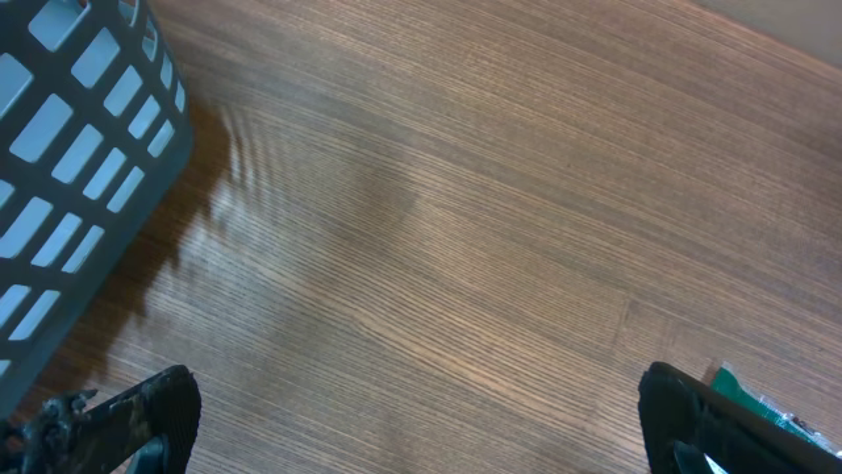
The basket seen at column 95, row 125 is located 7.4in from the end effector's fingertips.
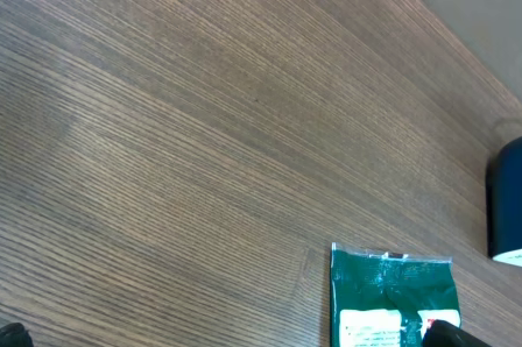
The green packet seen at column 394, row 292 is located 8.8in from the end effector's fingertips.
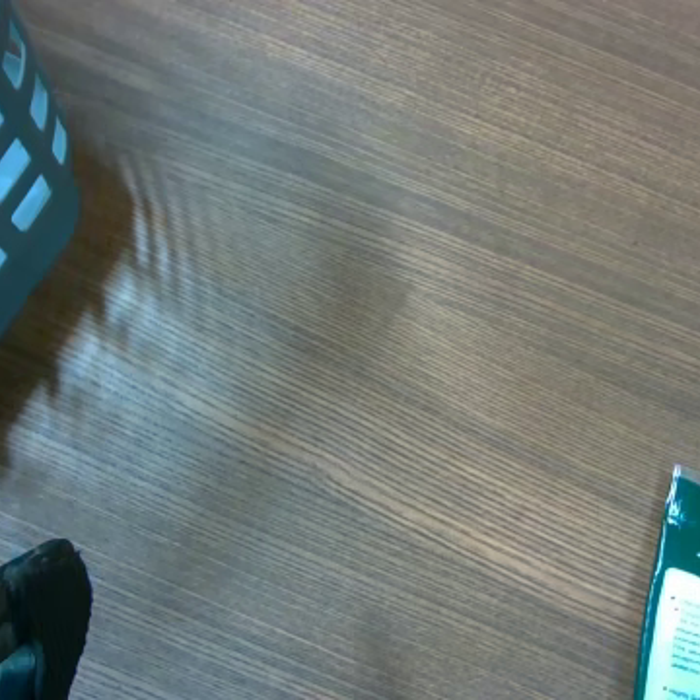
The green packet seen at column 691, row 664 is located 8.6in from the end effector's fingertips.
